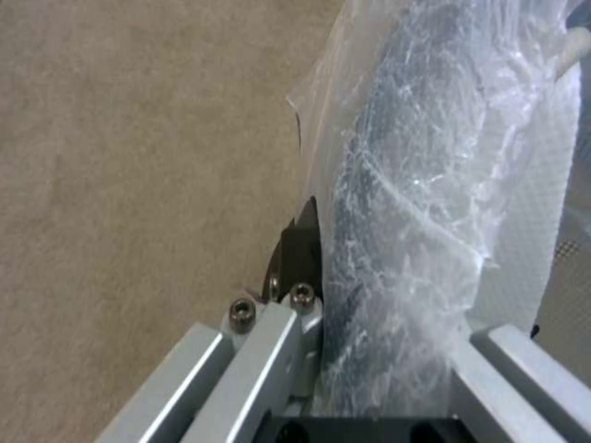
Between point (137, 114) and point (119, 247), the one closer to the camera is point (119, 247).
